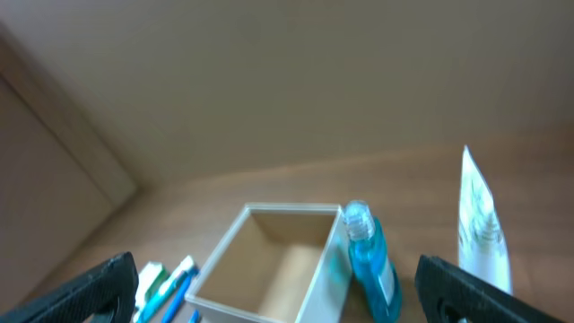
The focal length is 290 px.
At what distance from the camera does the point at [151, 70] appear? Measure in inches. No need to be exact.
29 in
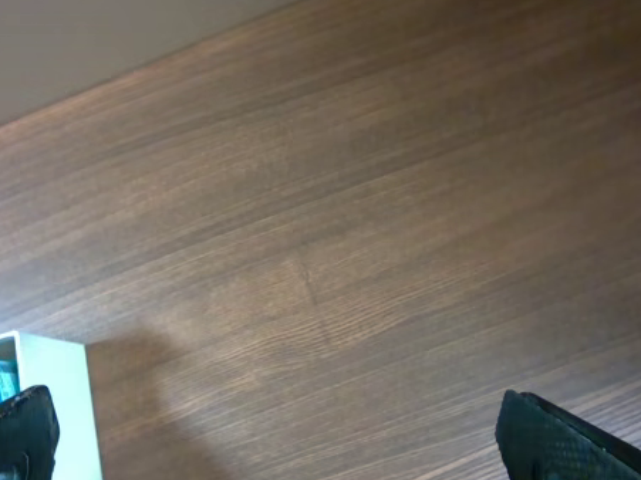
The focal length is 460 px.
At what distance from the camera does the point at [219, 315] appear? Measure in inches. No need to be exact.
17 in
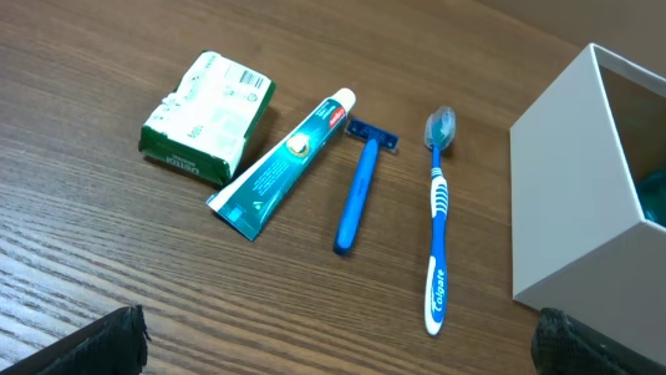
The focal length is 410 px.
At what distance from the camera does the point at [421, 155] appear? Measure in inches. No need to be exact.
13 in
